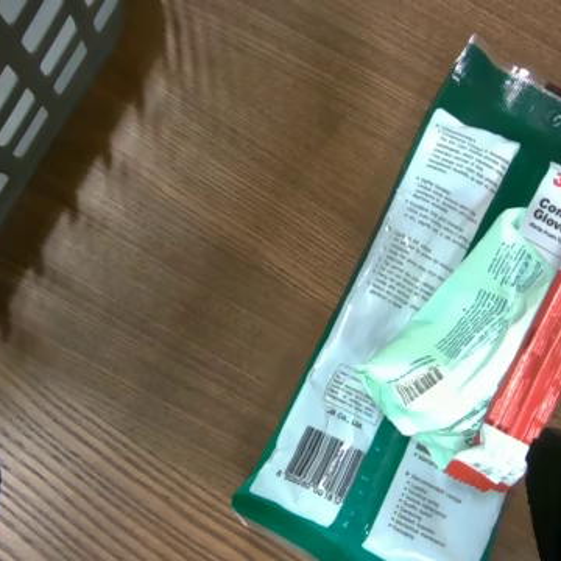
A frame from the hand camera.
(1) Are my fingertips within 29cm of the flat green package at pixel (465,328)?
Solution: Yes
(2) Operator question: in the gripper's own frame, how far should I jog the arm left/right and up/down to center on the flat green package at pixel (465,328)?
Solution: Right 9.9cm, then down 5.8cm
